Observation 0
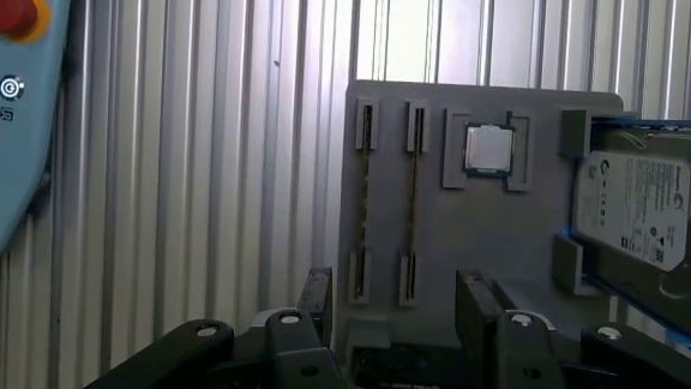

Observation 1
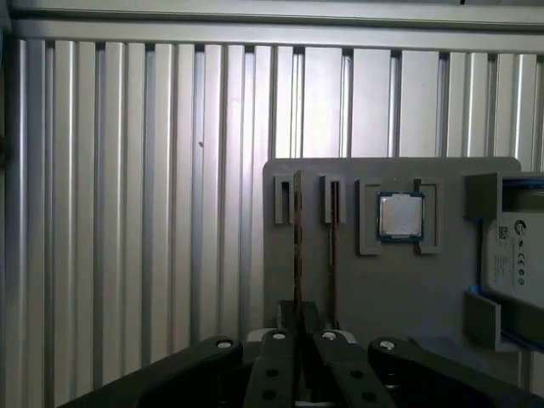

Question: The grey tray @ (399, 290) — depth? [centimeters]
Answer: 26.6

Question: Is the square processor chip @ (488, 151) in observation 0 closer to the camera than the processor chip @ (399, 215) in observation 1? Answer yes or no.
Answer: no

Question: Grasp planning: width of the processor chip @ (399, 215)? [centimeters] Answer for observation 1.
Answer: 3.5

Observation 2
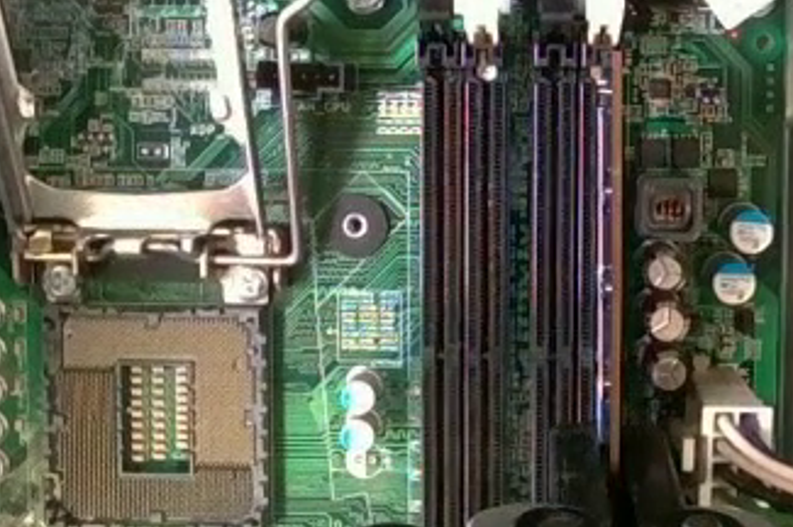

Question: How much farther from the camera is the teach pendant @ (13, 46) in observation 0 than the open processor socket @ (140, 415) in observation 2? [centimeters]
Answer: 13.2

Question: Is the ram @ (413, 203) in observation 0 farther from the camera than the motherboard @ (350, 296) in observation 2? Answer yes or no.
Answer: yes

